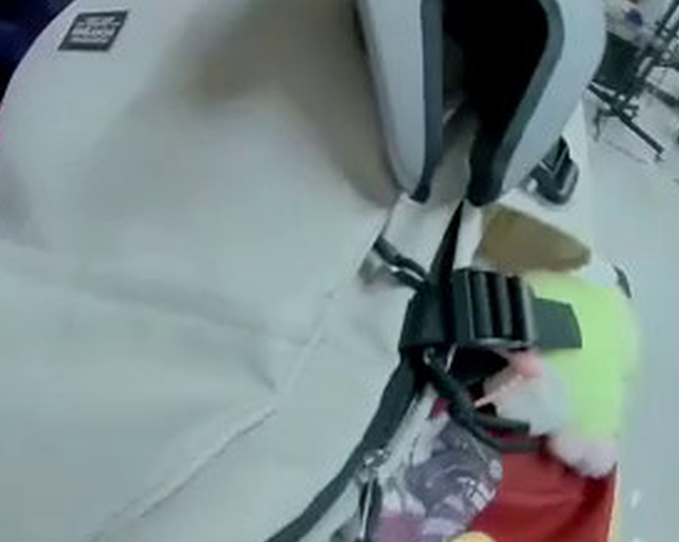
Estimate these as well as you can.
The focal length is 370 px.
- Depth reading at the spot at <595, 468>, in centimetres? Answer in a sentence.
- The image puts the spot at <595, 468> at a depth of 16.4cm.
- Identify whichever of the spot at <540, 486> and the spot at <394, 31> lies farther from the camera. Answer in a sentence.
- Between the spot at <540, 486> and the spot at <394, 31>, the greater distance from the camera belongs to the spot at <540, 486>.
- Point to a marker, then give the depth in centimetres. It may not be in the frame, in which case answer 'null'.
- null
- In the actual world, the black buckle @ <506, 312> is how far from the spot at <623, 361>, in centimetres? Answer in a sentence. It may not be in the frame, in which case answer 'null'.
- Taking depth into account, the black buckle @ <506, 312> and the spot at <623, 361> are 11.8cm apart.
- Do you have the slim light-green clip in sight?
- nope
